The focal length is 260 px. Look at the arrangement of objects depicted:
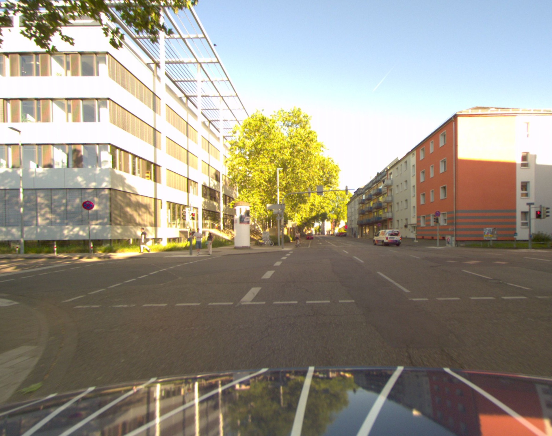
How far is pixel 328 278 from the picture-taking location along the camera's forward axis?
28.2 feet

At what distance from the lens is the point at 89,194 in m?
24.5

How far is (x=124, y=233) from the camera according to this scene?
83.7ft

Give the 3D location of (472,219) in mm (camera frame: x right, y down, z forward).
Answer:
(18273, 75, 21986)

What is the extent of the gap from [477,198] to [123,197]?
105ft

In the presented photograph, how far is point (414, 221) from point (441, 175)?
8955 millimetres

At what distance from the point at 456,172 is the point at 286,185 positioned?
19.1 meters

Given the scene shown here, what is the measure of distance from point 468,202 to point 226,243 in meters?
24.6

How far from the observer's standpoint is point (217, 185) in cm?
4868

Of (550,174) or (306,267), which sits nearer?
(306,267)

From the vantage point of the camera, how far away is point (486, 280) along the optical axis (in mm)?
7298

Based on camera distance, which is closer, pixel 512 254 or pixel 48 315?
pixel 48 315

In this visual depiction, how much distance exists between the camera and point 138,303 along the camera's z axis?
6670 mm

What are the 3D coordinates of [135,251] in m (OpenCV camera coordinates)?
(-9.97, 2.55, 20.68)

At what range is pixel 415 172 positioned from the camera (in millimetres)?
33473

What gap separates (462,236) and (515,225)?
5.02m

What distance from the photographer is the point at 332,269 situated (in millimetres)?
10493

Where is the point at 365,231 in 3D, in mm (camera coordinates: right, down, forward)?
(24727, 3611, 67987)

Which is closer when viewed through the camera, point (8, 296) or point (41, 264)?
point (8, 296)

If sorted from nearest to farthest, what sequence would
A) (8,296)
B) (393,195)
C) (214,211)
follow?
1. (8,296)
2. (393,195)
3. (214,211)

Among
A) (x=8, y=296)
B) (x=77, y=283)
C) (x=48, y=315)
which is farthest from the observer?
(x=77, y=283)

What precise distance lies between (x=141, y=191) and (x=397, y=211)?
113ft

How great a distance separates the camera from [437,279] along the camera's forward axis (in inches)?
309
